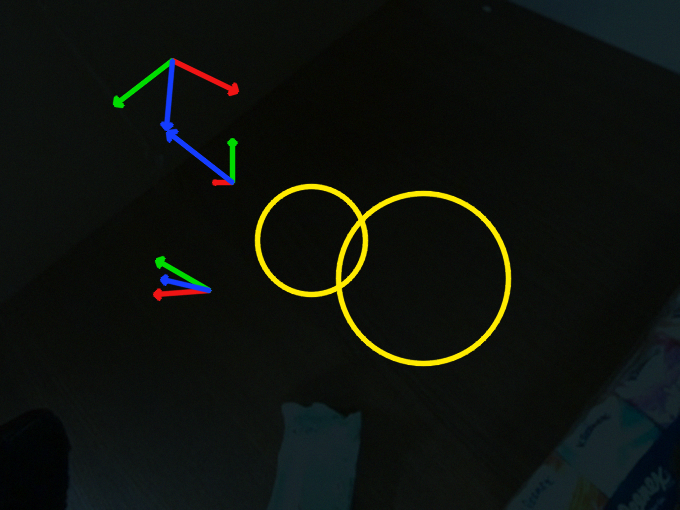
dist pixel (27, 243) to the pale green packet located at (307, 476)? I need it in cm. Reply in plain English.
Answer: The vector from pixel (27, 243) to the pale green packet located at (307, 476) has a length of 36.1 cm.
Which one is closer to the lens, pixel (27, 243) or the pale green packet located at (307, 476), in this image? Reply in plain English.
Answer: Between the pale green packet located at (307, 476) and pixel (27, 243), the nearer to the camera turns out to be the pale green packet located at (307, 476).
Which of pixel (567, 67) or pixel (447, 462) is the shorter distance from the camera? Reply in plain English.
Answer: For pixel (567, 67) versus pixel (447, 462), closer to the camera is pixel (447, 462).
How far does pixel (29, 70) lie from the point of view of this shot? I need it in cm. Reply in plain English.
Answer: Pixel (29, 70) has a depth from the camera of 48.3 cm.
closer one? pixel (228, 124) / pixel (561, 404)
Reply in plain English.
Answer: The nearer to the camera, of pixel (228, 124) and pixel (561, 404), is pixel (561, 404).
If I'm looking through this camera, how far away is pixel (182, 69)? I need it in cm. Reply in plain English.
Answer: The estimated depth of pixel (182, 69) from the camera is 57.4 cm.
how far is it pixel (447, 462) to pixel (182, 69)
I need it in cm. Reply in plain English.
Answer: Measured in 3D, the distance from pixel (447, 462) to pixel (182, 69) is 43.0 cm.
